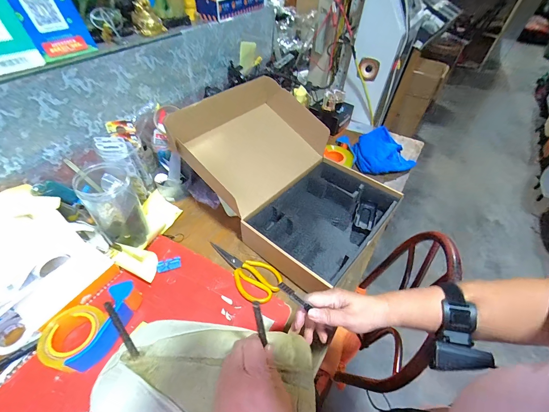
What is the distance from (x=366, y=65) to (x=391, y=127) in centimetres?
126.9

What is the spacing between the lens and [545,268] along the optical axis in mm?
1534

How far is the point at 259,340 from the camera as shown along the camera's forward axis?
277 millimetres

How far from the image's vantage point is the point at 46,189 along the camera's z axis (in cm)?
55.6

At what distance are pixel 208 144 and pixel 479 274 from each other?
1.645 metres

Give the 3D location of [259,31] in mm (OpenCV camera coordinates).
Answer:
(-58, -660, 992)

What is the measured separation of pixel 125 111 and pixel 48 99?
0.165m

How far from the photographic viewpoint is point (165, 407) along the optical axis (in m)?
0.294

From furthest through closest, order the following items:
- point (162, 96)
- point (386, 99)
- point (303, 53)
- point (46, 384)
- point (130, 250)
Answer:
point (303, 53), point (386, 99), point (162, 96), point (130, 250), point (46, 384)

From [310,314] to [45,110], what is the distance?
658 mm

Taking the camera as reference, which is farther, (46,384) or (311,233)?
(311,233)

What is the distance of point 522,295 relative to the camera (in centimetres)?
31.2

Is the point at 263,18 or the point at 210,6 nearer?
the point at 210,6

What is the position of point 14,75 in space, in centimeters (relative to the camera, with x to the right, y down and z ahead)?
(-48.5, -24.4, 49.0)

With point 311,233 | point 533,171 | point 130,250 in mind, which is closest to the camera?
point 130,250

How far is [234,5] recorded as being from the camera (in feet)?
2.882

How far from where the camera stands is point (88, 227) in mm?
591

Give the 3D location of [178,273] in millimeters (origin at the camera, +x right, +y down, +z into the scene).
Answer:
(-217, 151, 590)

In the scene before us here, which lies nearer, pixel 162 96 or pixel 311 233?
pixel 311 233

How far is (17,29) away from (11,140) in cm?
20.6

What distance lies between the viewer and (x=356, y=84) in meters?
1.004

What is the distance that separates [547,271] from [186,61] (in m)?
2.150

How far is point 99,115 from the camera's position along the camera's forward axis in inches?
24.99
